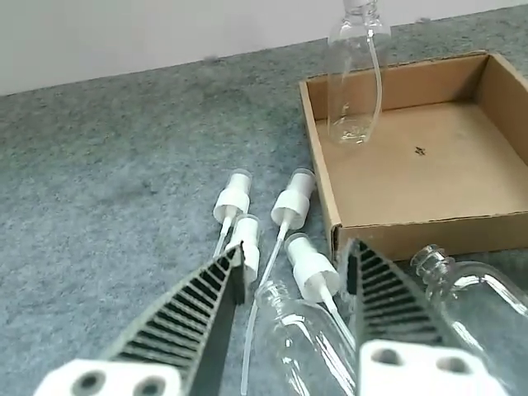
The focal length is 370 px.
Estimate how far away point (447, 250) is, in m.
0.215
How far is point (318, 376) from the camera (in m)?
0.189
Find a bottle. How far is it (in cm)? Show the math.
Pixel: (360, 39)
Opposite edges: (327, 69), (381, 72)
Size in the image = sqrt((381 - 327)^2 + (72 - 69)^2) = 54 px
Real size: about 3.7 cm
Distance from the camera = focal length * real size / size in the image = 370 * 3.7 / 54 = 25.4 cm
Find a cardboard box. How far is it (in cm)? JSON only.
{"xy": [439, 175], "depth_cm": 26.4}
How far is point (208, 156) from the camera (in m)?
0.314
